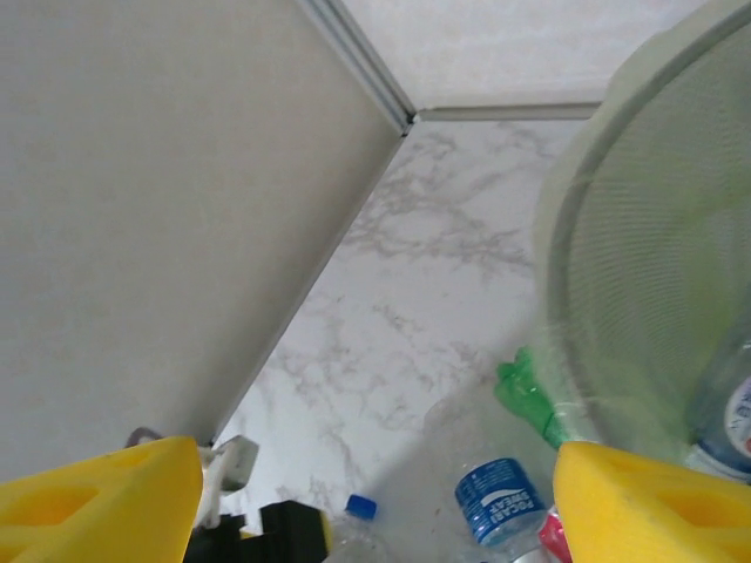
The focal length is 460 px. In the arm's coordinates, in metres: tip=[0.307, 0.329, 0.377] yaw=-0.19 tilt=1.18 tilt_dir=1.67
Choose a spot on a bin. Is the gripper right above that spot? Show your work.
Bin: at (657, 236)
Going straight down, the gripper lands: below the image
Error right in the image ≈ 0.076 m
Error up in the image ≈ 0.136 m
Image right, in the arm's axes = (cos(yaw), sin(yaw)) = (cos(-0.19), sin(-0.19)) = (0.982, -0.189)
Image up, in the arm's axes = (-sin(yaw), cos(yaw)) = (0.189, 0.982)
Move = error right * image right + error up * image up = 0.076 * (0.982, -0.189) + 0.136 * (0.189, 0.982) = (0.100, 0.119) m
Goal = tip + move = (0.307, 0.329) + (0.100, 0.119) = (0.407, 0.448) m
Distance to move = sqrt(0.100^2 + 0.119^2) = 0.155 m
Lined up (within 0.02 m)? 0.155 >= 0.02, so no
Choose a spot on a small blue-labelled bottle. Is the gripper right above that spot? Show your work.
Small blue-labelled bottle: at (502, 504)
Going straight down, the gripper lands: below the image
Error right in the image ≈ -0.084 m
Error up in the image ≈ 0.056 m
Image right, in the arm's axes = (cos(yaw), sin(yaw)) = (cos(-0.19), sin(-0.19)) = (0.982, -0.189)
Image up, in the arm's axes = (-sin(yaw), cos(yaw)) = (0.189, 0.982)
Move = error right * image right + error up * image up = -0.084 * (0.982, -0.189) + 0.056 * (0.189, 0.982) = (-0.072, 0.071) m
Goal = tip + move = (0.307, 0.329) + (-0.072, 0.071) = (0.235, 0.400) m
Distance to move = sqrt((-0.072)^2 + 0.071^2) = 0.101 m
Lined up (within 0.02 m)? 0.101 >= 0.02, so no
